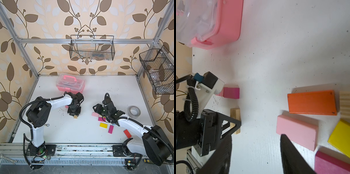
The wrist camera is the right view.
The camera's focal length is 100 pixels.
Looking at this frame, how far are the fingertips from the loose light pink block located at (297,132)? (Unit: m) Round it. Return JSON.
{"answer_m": 0.08}
